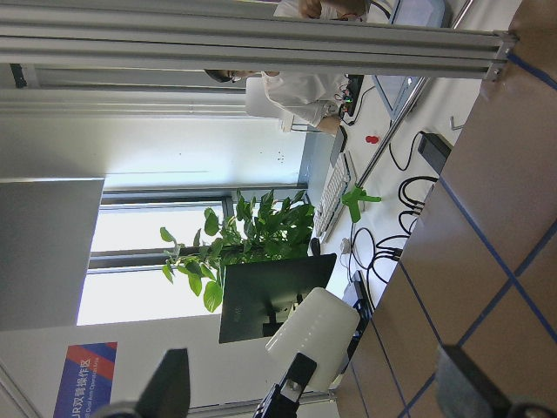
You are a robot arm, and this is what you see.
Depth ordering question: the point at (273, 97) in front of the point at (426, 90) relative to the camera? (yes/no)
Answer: no
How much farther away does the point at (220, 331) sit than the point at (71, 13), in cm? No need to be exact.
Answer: 82cm behind.
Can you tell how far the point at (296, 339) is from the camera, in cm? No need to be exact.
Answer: Roughly 48cm.
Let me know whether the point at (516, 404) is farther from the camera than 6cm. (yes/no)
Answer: yes
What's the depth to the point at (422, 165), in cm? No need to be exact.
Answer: Depth: 93cm.
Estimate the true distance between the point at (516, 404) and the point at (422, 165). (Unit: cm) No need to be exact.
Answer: approx 88cm
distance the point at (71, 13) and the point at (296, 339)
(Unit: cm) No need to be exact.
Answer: 44cm
